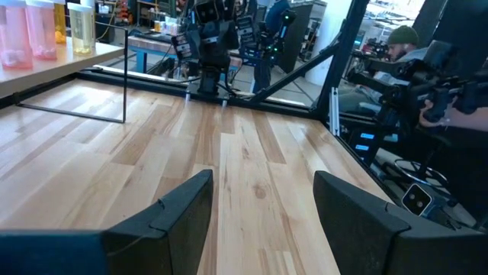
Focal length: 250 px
The gripper must shift which way to line up with the pink bottle near x=46, y=31, left or right? Reply in plain English. Answer: Easy: left.
From the wrist camera's point of view, how high or low is the pink bottle near x=46, y=31 relative to the gripper's aim? Reply in plain English. Answer: It's 3.0 in up.
Forward distance along the gripper's pointing direction, fingertips to the pink bottle near x=46, y=31? Reply in plain English. Answer: Approximately 7.9 in.
